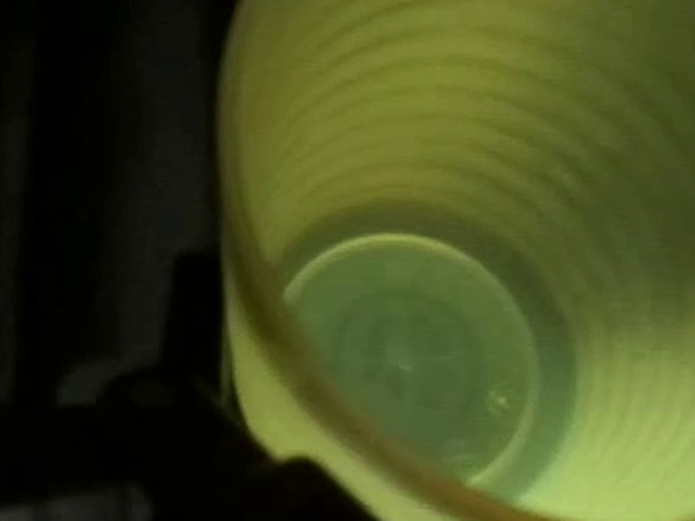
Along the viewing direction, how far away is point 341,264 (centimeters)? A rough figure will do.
About 21 centimeters.
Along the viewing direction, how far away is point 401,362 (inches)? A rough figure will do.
About 8 inches.
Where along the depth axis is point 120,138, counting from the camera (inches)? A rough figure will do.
About 11 inches.
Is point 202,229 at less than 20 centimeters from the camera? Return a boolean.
False
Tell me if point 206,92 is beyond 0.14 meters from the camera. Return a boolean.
True
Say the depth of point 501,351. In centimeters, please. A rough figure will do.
About 20 centimeters.
